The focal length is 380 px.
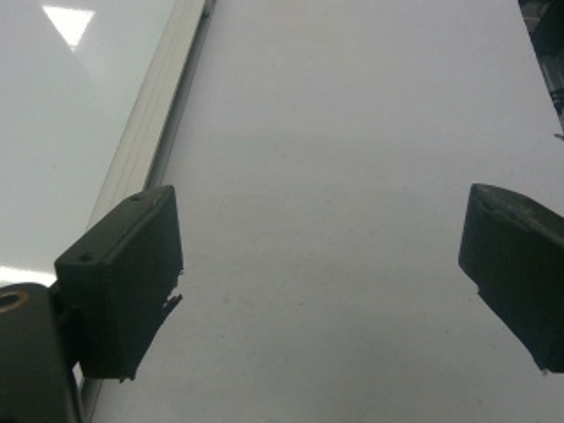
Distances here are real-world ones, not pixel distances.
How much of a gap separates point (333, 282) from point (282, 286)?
0.019 m

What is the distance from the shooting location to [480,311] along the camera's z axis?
0.136m

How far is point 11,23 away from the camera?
22.0cm

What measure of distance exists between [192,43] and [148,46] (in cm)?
2.9

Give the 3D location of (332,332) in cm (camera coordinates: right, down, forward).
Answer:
(1.8, 4.2, 13.2)

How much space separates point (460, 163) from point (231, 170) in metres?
0.102

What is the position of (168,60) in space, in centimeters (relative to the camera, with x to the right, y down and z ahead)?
(-5.5, -7.4, 18.8)

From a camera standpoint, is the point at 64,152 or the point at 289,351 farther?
the point at 64,152

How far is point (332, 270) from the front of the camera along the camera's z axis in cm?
14.4

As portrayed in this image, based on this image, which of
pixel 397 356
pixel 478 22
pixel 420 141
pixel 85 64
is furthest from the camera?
pixel 478 22

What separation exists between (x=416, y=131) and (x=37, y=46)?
0.205 meters

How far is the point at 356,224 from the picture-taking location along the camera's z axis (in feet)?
0.505

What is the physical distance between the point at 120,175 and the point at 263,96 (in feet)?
0.260

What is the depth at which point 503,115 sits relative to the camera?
0.184m

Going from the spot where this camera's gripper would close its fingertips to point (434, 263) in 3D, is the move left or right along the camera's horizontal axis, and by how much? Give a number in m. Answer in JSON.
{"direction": "right", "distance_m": 0.046}

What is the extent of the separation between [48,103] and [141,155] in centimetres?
7.0

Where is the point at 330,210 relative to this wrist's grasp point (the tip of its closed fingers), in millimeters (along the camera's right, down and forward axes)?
(8, -7, 45)

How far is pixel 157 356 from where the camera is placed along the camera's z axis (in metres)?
0.128

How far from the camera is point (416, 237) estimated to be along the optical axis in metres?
0.151

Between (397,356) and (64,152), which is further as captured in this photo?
(64,152)

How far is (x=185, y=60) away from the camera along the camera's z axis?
190mm

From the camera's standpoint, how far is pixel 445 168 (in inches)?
6.62

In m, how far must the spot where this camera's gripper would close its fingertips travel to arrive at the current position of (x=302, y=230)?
0.041

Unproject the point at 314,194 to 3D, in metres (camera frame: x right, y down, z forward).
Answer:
(0.014, -0.007, 0.161)

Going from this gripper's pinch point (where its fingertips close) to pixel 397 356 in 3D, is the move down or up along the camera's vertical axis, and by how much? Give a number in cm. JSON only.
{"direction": "down", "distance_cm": 4.3}

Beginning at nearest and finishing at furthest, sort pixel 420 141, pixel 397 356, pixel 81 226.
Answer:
1. pixel 397 356
2. pixel 81 226
3. pixel 420 141

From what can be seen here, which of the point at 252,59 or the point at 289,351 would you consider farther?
the point at 252,59
